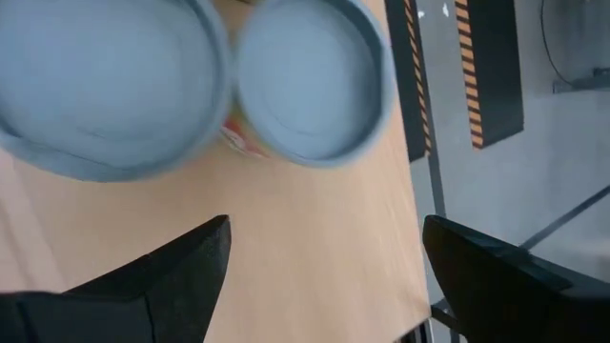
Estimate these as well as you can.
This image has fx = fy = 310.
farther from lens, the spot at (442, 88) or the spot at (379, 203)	spot at (442, 88)
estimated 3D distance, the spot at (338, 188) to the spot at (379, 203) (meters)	0.03
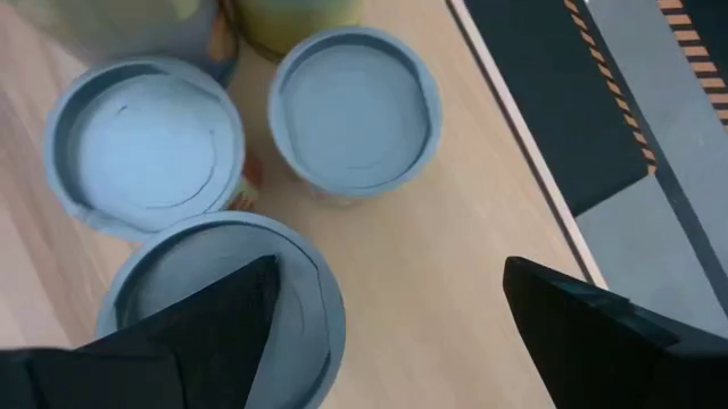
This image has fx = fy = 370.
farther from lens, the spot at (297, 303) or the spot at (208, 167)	spot at (208, 167)
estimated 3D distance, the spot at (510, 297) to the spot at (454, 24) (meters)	0.17
